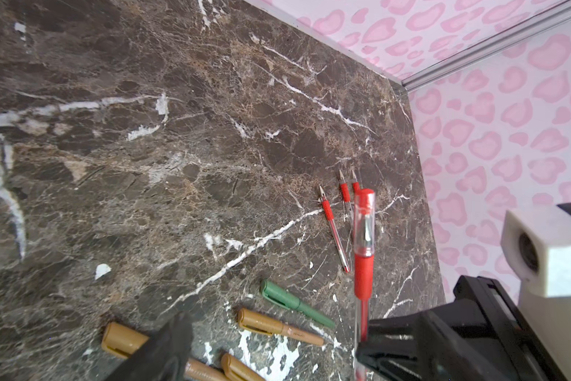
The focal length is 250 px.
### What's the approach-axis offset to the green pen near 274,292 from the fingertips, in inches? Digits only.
5.3

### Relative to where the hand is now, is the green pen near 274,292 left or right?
left

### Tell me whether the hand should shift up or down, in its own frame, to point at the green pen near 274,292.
down

